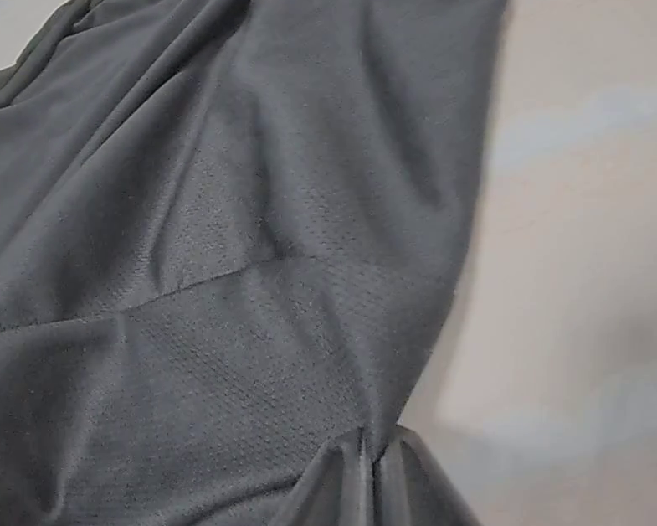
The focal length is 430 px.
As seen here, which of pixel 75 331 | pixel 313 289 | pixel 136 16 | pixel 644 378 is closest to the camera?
pixel 644 378

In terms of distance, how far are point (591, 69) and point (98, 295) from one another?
0.599 feet

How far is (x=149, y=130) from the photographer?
0.525 ft

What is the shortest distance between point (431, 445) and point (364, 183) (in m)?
0.070

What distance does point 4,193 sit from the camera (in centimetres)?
21.9

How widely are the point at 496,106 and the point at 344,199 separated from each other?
0.055 metres

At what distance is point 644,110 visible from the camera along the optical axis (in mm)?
100

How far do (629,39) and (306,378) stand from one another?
0.142 metres

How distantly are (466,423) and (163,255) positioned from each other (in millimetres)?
107

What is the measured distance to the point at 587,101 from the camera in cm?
10.8

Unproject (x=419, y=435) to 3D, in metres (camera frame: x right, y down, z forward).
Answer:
(0.021, 0.041, 0.098)

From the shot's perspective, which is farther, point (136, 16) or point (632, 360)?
point (136, 16)

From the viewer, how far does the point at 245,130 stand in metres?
0.144

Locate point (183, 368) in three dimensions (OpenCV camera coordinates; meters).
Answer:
(-0.041, 0.030, 0.120)

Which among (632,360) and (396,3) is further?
(396,3)

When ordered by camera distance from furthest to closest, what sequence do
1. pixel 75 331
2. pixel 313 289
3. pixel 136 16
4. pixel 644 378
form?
1. pixel 136 16
2. pixel 75 331
3. pixel 313 289
4. pixel 644 378

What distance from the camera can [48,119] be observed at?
9.20 inches

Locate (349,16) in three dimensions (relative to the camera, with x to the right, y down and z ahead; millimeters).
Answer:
(7, -95, 152)

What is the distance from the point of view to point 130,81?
18.8 centimetres

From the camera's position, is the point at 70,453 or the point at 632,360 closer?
the point at 632,360

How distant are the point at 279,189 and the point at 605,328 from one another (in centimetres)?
9.6

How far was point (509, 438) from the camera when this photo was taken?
90 mm

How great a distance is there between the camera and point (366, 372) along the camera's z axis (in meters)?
0.103
